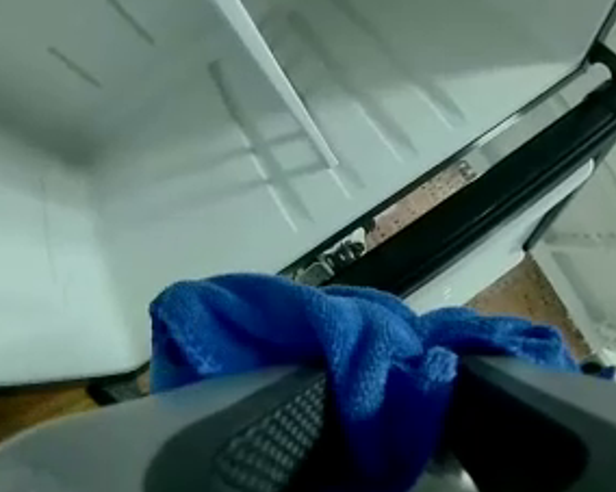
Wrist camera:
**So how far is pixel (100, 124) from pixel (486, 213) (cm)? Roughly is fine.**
34 cm

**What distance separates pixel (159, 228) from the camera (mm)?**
249 mm

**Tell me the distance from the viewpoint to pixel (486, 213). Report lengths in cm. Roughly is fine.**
19 cm

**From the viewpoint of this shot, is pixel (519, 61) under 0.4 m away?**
yes

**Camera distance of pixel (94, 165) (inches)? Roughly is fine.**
11 in

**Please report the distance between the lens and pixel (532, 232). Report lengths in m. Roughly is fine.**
0.41 m

